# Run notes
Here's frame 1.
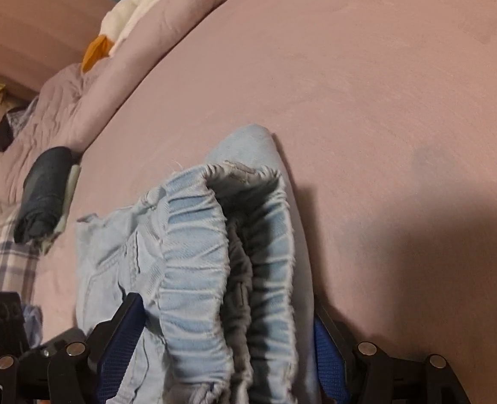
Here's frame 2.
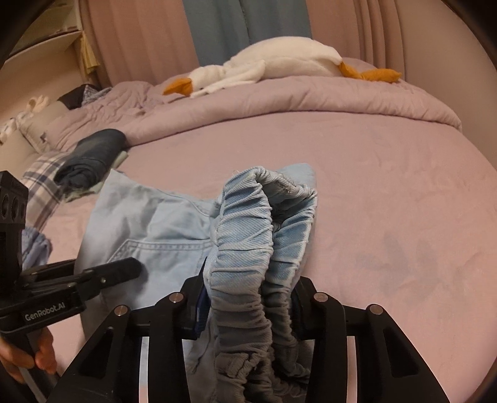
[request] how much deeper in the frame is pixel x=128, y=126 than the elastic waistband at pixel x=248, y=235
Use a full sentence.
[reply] Taking the elastic waistband at pixel x=248, y=235 as the reference, pixel x=128, y=126 is farther away by 16.7 inches.
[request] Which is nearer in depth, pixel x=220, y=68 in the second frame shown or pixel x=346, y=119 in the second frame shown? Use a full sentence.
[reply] Of pixel x=220, y=68 in the second frame shown and pixel x=346, y=119 in the second frame shown, the one in front from the camera's view is pixel x=346, y=119 in the second frame shown.
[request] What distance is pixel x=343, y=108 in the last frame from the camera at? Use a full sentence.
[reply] Seen from the camera, pixel x=343, y=108 in the last frame lies at a depth of 16.0 inches.
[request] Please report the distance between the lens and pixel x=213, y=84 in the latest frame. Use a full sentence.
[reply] The camera depth at pixel x=213, y=84 in the latest frame is 21.0 inches.
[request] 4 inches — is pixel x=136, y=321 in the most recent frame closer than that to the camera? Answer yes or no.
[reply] yes
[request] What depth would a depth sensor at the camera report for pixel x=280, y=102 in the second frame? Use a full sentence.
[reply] The range from the camera to pixel x=280, y=102 in the second frame is 17.1 inches.
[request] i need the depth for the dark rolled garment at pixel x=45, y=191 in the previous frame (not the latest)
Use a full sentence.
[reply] Seen from the camera, the dark rolled garment at pixel x=45, y=191 in the previous frame (not the latest) lies at a depth of 18.2 inches.
